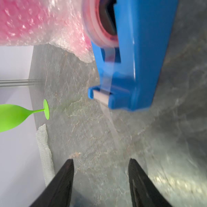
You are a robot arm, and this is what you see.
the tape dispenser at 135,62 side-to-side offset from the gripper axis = Right: 2.5 centimeters.
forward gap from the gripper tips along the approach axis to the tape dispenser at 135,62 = 2.3 centimeters.
